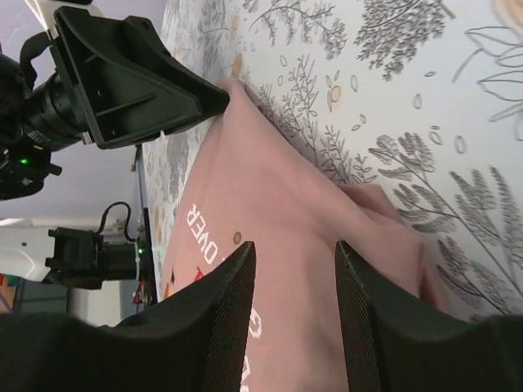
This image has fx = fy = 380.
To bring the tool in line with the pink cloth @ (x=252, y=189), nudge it left.
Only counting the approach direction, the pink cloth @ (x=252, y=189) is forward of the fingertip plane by 0.06 metres.
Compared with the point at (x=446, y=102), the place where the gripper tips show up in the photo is lower.
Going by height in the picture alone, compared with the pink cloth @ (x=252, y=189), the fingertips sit lower.
